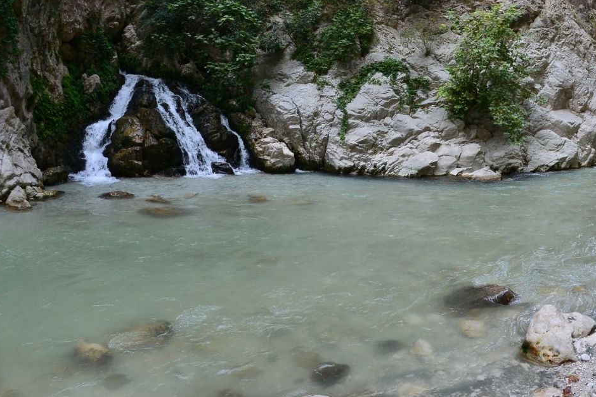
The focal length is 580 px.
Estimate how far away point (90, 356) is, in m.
5.340
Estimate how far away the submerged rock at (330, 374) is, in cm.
500.4
